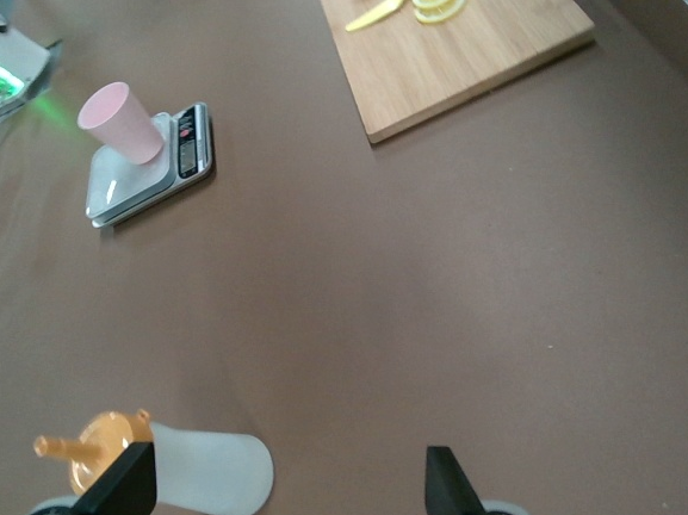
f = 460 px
If depth is the z coordinate along the optical axis, pointing away from the lens, is the depth of the ribbed orange nozzle cap located at x=109, y=434 lower than that of the pink cup?
yes
Suppose a depth sensor read the ribbed orange nozzle cap located at x=109, y=434 as exactly as far away as the pink cup, and the reading for the pink cup was accurate. Was the reading for the ribbed orange nozzle cap located at x=109, y=434 too low or too high?
too high
Suppose the pink cup gets bumped rightward in the photo. Does that move it toward the centre?
yes
